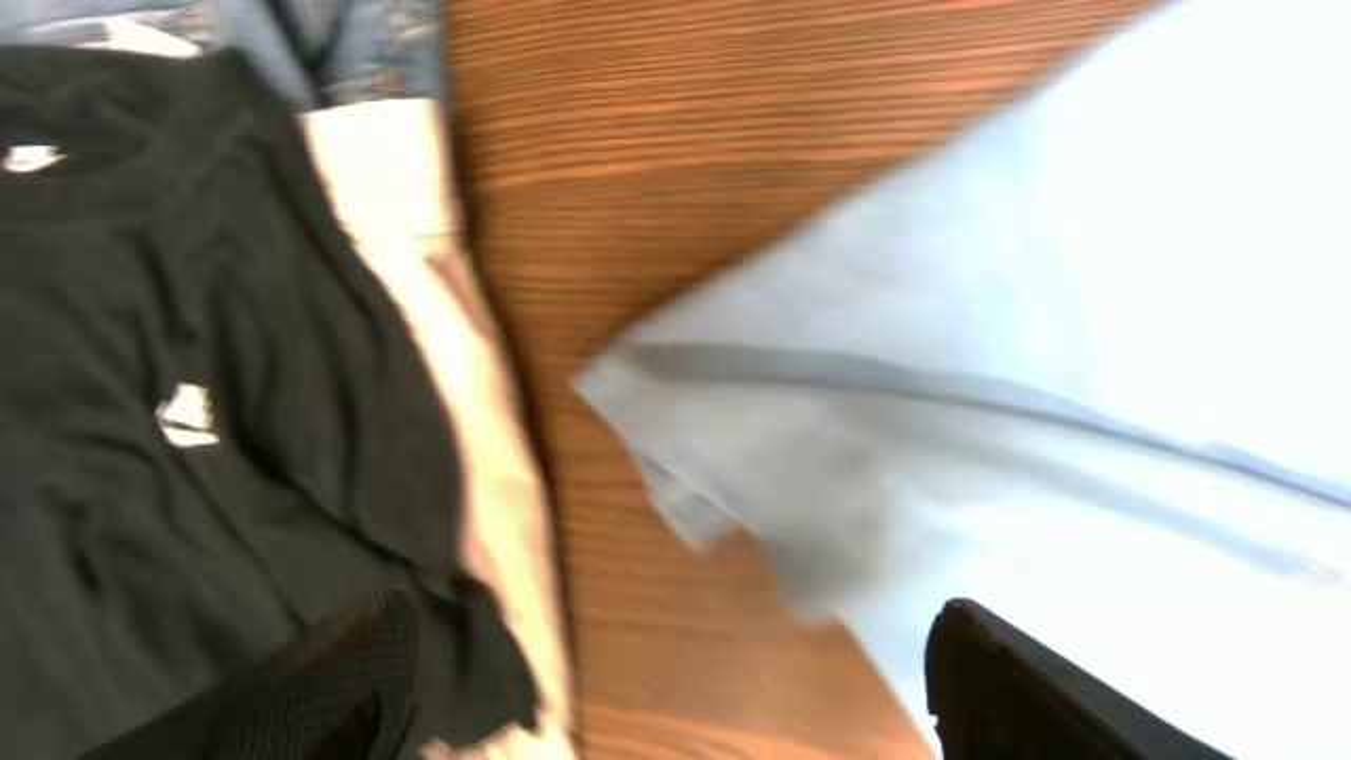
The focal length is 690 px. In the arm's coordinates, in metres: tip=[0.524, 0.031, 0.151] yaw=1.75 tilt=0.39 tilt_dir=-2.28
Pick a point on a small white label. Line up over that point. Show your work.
Small white label: at (34, 157)
Going straight down, the gripper lands at: (783, 415)
Error right in the picture ≈ -0.260 m
Error up in the picture ≈ 0.087 m
Picture right, in the arm's axes = (cos(yaw), sin(yaw)) = (cos(1.75), sin(1.75)) = (-0.178, 0.984)
Picture up, in the arm's axes = (-sin(yaw), cos(yaw)) = (-0.984, -0.178)
Move = error right × picture right + error up × picture up = -0.260 × (-0.178, 0.984) + 0.087 × (-0.984, -0.178) = (-0.039, -0.271) m
Target = tip + move = (0.524, 0.031) + (-0.039, -0.271) = (0.485, -0.240) m
Length of the move = √((-0.039)² + (-0.271)²) = 0.274 m
Already lined up (within 0.02 m)? 0.274 ≥ 0.02, so no
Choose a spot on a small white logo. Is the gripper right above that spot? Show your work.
Small white logo: at (184, 419)
Going straight down, the gripper lands at: (783, 415)
Error right in the picture ≈ -0.204 m
Error up in the picture ≈ -0.005 m
Picture right, in the arm's axes = (cos(yaw), sin(yaw)) = (cos(1.75), sin(1.75)) = (-0.178, 0.984)
Picture up, in the arm's axes = (-sin(yaw), cos(yaw)) = (-0.984, -0.178)
Move = error right × picture right + error up × picture up = -0.204 × (-0.178, 0.984) + (-0.005) × (-0.984, -0.178) = (0.041, -0.200) m
Target = tip + move = (0.524, 0.031) + (0.041, -0.200) = (0.565, -0.169) m
Length of the move = √(0.041² + (-0.200)²) = 0.204 m
Lined up (within 0.02 m)? 0.204 ≥ 0.02, so no
